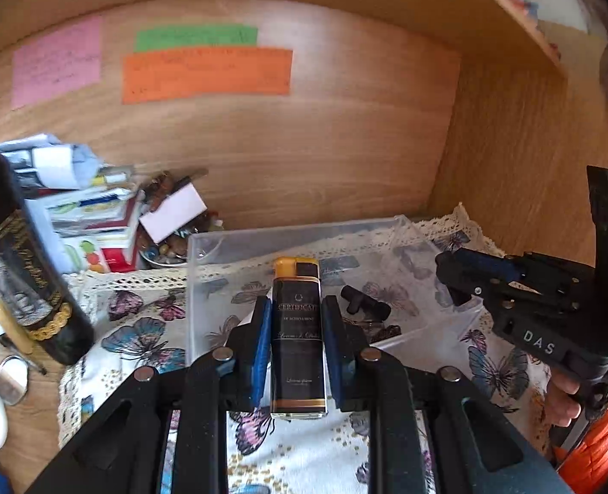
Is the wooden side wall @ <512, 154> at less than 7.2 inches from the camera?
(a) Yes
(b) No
b

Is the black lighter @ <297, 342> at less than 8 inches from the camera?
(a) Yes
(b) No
a

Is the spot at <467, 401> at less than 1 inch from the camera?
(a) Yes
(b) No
b

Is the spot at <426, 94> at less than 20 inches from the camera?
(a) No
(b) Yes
b

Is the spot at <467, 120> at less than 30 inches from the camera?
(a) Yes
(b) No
a

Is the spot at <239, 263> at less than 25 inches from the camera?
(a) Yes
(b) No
a

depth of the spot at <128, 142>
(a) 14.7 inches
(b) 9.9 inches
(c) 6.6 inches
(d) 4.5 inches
b

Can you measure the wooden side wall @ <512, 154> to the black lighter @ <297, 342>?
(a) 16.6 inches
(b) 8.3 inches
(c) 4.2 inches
a

